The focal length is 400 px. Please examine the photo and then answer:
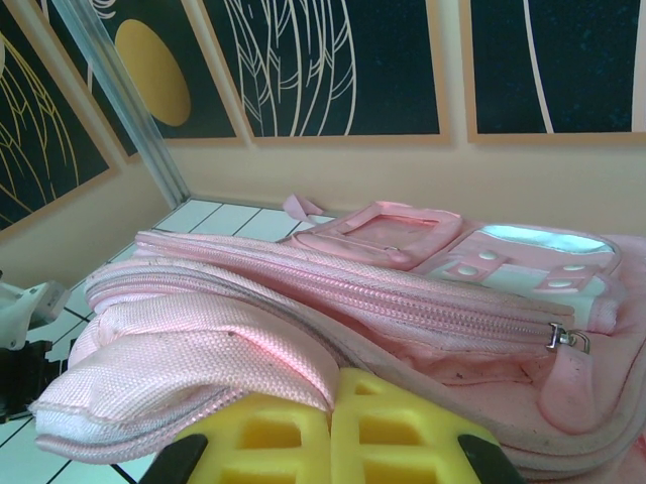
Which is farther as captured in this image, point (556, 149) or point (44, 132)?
point (44, 132)

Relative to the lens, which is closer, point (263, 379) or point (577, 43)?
point (263, 379)

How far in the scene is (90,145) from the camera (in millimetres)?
715

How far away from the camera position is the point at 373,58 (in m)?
0.45

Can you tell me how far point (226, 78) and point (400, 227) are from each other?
37.7 centimetres

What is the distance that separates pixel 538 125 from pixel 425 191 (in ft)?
0.52

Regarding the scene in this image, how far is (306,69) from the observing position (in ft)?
1.68

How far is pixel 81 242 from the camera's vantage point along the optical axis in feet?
2.36

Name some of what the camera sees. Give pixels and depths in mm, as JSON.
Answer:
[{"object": "pink fabric", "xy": [202, 374], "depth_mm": 74}]

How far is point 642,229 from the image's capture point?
16.01 inches

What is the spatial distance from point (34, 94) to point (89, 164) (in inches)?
5.26

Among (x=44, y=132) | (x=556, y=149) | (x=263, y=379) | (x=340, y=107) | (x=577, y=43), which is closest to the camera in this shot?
(x=263, y=379)

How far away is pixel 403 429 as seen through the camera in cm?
7.1

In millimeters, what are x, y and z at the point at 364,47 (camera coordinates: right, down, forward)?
(48, -226, 451)

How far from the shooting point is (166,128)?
763 mm

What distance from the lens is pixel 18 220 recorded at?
25.26 inches

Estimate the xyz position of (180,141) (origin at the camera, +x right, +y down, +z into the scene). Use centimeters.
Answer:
(-27.3, -20.1, 76.2)

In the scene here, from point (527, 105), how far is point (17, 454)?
0.63 m
